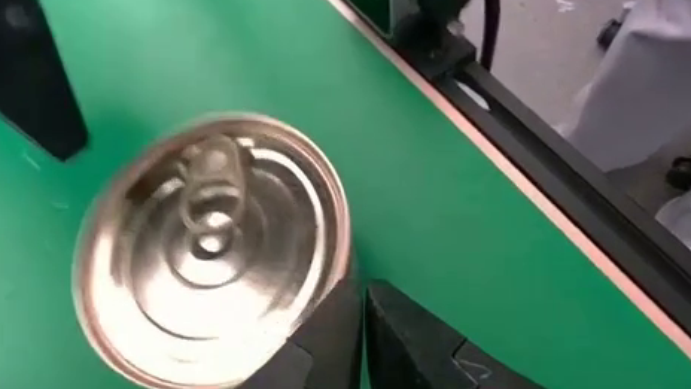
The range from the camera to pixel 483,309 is 6.2 inches.
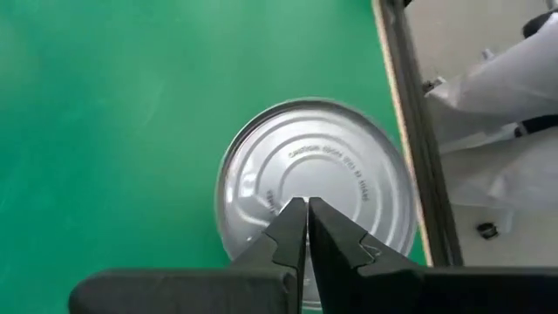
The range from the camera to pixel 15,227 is 4.6 inches.
